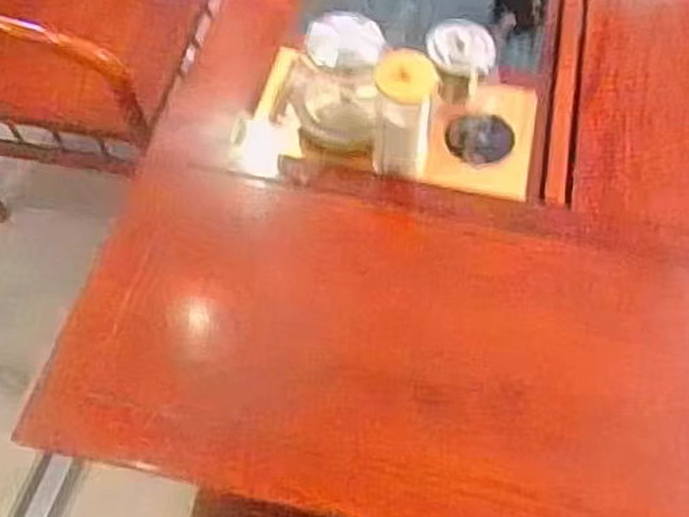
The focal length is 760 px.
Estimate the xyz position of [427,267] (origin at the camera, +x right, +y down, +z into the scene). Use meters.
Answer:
(0.100, 0.009, 0.899)

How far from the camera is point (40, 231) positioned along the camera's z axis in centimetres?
158.1

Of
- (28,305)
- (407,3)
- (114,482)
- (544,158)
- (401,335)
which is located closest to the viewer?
(401,335)

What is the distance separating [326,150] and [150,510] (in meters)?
0.716

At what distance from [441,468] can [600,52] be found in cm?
62.1

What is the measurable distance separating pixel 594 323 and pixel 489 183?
22.8cm

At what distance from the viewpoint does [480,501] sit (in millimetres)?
773

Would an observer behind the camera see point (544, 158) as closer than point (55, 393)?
No

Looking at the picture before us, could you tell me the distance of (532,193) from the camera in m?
0.941

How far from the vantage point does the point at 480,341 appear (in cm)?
86.1

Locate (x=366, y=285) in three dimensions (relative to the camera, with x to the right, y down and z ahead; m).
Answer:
(0.027, 0.029, 0.904)

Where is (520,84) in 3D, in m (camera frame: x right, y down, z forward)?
(0.250, -0.246, 1.041)

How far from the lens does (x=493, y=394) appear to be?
82.1cm

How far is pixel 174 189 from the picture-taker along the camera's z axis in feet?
2.970

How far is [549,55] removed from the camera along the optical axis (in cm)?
106.3

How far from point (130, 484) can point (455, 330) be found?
28.75 inches

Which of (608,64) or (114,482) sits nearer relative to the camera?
(608,64)

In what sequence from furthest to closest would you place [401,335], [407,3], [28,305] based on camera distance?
[28,305] > [407,3] > [401,335]

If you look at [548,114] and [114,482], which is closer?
[548,114]

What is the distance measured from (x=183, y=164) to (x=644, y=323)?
22.67 inches

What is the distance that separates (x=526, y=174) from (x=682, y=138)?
21.2cm

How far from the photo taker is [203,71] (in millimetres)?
1214

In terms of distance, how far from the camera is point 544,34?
108.1 centimetres
